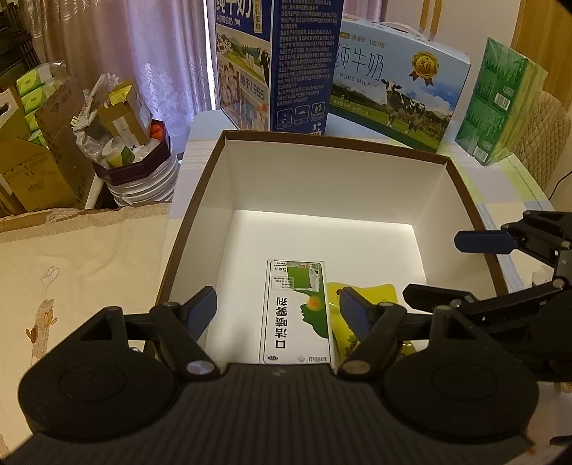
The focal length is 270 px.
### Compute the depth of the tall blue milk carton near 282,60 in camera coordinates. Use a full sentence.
The tall blue milk carton near 282,60 has a depth from the camera of 25.1 centimeters.

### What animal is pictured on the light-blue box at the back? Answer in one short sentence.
It has a picture of a black-and-white cow.

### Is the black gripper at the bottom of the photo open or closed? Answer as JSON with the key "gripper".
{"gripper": "open"}

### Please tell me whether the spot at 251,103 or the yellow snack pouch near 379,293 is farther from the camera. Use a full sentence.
Checking the spot at 251,103 against the yellow snack pouch near 379,293, the farther from the camera turns out to be the spot at 251,103.

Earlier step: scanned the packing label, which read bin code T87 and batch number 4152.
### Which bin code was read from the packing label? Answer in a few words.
Bin code T87

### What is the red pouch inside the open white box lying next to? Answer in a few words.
The pouch is yellow, not red; it's beside a small green-and-white box.

